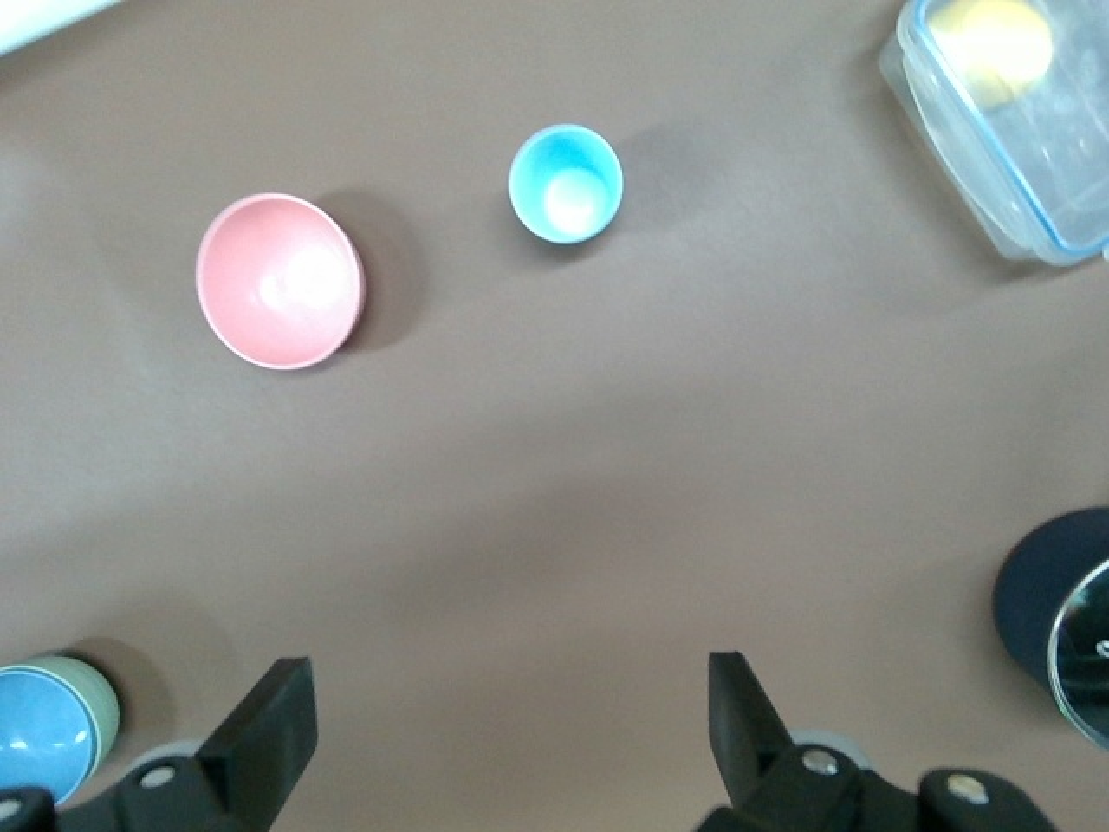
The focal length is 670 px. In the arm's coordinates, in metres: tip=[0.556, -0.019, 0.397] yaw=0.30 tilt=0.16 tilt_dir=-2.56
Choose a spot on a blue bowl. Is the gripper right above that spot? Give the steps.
Blue bowl: pixel (564, 177)
Where the gripper would land: (614, 414)
Offset right in the picture ~ -0.040 m
Offset up in the picture ~ 0.189 m
Picture right, in the arm's axes = (cos(yaw), sin(yaw)) = (cos(0.30), sin(0.30)) = (0.955, 0.296)
Picture up, in the arm's axes = (-sin(yaw), cos(yaw)) = (-0.296, 0.955)
Move = offset right * picture right + offset up * picture up = -0.040 * (0.955, 0.296) + 0.189 * (-0.296, 0.955) = (-0.094, 0.169) m
Target = tip + move = (0.556, -0.019) + (-0.094, 0.169) = (0.462, 0.150) m
Distance to move = sqrt((-0.094)**2 + 0.169**2) = 0.193 m
Lined up (within 0.02 m)? 0.193 >= 0.02, so no
